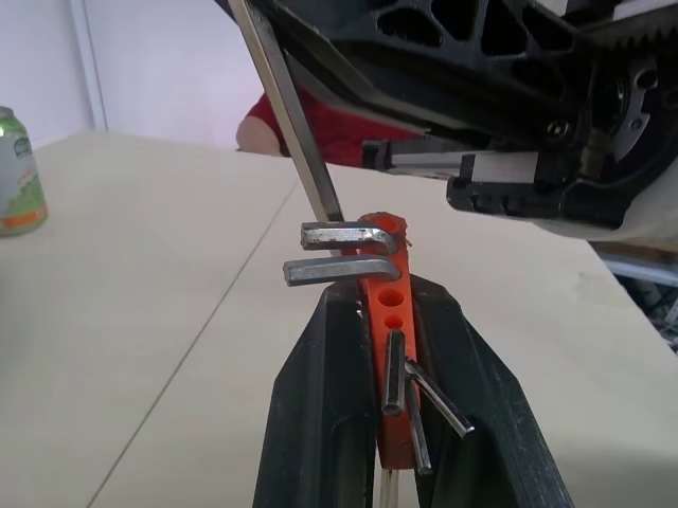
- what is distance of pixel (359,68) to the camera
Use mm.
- It's roughly 66 millimetres from the lens.
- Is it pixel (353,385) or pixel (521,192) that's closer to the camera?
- Pixel (353,385) is nearer the lens.
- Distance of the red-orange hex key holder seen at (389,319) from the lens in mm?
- 74 millimetres or so.
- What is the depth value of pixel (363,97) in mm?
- 73 millimetres, roughly.
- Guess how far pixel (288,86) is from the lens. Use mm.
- Depth: 72 millimetres.
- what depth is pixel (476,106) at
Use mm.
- Close to 78 millimetres.
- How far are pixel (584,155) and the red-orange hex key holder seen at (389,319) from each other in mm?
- It's about 54 millimetres.
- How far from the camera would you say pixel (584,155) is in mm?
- 86 millimetres or so.
